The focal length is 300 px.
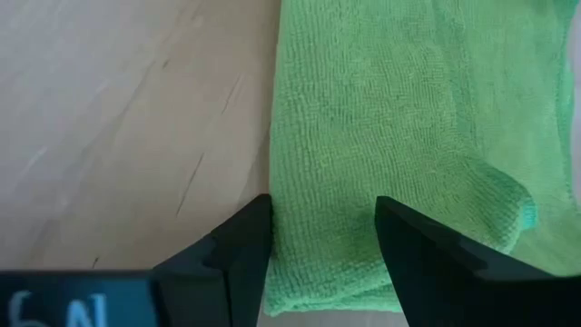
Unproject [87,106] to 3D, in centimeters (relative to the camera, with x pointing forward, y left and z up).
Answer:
(8.9, 6.1, 1.7)

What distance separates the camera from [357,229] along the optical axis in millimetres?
110

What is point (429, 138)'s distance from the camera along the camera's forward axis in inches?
5.37

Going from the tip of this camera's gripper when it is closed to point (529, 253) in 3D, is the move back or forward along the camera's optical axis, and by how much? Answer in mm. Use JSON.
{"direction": "forward", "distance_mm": 33}

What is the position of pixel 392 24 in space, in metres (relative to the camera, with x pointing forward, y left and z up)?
(0.147, -0.051, 0.068)

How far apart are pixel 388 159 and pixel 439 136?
34 mm

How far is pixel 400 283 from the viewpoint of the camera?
3.41 inches

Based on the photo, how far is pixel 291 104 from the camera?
11.5cm

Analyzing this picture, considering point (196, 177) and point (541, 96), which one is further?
point (541, 96)

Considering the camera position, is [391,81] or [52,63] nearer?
[52,63]

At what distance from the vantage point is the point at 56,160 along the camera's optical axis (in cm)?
8.4

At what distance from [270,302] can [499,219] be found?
9.7cm

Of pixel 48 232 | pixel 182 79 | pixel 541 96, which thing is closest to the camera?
pixel 48 232

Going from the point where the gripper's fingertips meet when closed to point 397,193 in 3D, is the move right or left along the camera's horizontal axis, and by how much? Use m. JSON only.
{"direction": "right", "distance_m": 0.034}

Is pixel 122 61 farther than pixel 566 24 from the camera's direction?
No

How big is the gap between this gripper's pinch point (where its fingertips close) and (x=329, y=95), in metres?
0.048

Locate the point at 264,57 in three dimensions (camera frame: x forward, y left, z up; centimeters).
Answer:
(11.6, 1.0, 4.1)

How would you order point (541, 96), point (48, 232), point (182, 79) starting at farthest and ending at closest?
1. point (541, 96)
2. point (182, 79)
3. point (48, 232)

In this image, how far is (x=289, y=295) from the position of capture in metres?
0.098

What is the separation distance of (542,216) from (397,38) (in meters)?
0.124

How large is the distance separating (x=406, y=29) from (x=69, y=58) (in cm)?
14.4

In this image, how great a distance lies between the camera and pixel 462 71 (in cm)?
15.8

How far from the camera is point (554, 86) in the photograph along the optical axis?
0.632 feet

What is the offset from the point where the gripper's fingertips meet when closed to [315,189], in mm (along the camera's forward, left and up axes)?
(0, 1, 8)

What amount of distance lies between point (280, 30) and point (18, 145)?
9.6 cm

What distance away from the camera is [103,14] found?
0.310ft

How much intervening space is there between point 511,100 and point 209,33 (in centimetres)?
17.3
